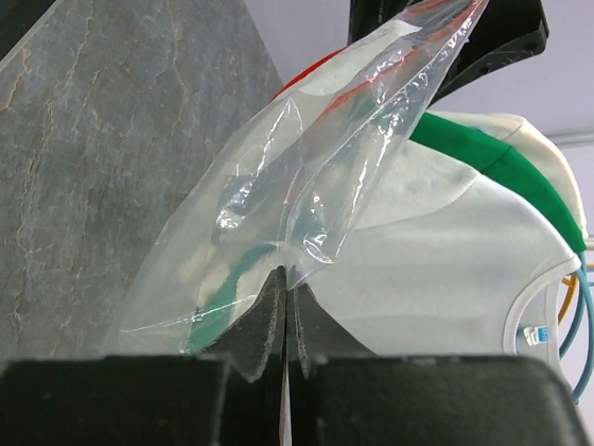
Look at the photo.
From where the camera stands, is the surface at <254, 22> or the surface at <298, 227> closer?
1: the surface at <254, 22>
2: the surface at <298, 227>
2
What's the camera depth reading for the surface at <189, 153>?
1: 29 cm
2: 111 cm
3: 57 cm
3
Compute the depth of the surface at <529, 27> in camera coordinates.
1: 28 cm
2: 17 cm
3: 47 cm
4: 10 cm
1
If you measured from the camera, would the surface at <325, 98> or the surface at <167, 427> be closer?
1: the surface at <325, 98>
2: the surface at <167, 427>
2
Estimate the camera's range to the surface at <38, 0>.
1: 81 cm
2: 38 cm
2
